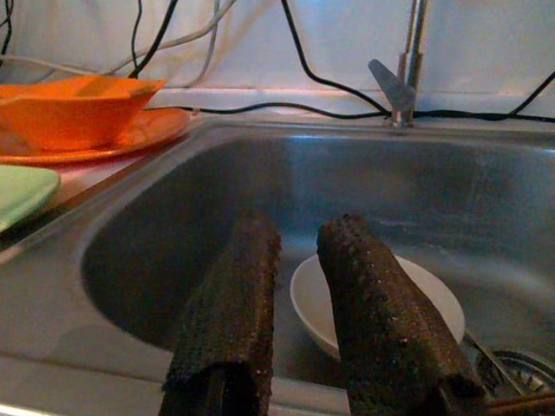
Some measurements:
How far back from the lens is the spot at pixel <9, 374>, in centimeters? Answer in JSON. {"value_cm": 12.3}
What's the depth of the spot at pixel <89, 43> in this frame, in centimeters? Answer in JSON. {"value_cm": 55.0}
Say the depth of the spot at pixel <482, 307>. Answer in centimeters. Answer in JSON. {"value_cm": 40.5}
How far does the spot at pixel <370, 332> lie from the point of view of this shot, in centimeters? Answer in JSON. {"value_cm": 6.8}
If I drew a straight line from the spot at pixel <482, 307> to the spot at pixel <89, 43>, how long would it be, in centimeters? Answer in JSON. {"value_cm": 67.5}
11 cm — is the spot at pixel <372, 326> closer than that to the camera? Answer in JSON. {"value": true}
